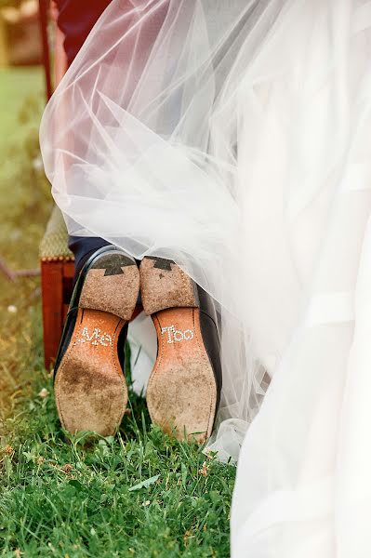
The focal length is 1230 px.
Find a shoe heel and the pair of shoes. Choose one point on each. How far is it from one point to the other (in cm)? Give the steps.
Shoe heel: at (112, 285), depth ≈ 186.5 cm
Pair of shoes: at (108, 337), depth ≈ 189.0 cm
Offset in the image plane ≈ 8.0 cm
Depth offset = 189.0 − 186.5 = 2.5 cm
Straight-line distance = √(offset in the image plane² + depth offset²) = √(8.0² + 2.5²) = 8.4 cm
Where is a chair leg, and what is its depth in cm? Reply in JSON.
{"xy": [52, 307], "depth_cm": 218.3}
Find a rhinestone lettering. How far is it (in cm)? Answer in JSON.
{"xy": [96, 338], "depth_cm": 188.0}
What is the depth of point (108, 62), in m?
1.930
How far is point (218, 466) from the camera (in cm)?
181.2
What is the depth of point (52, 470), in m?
1.842
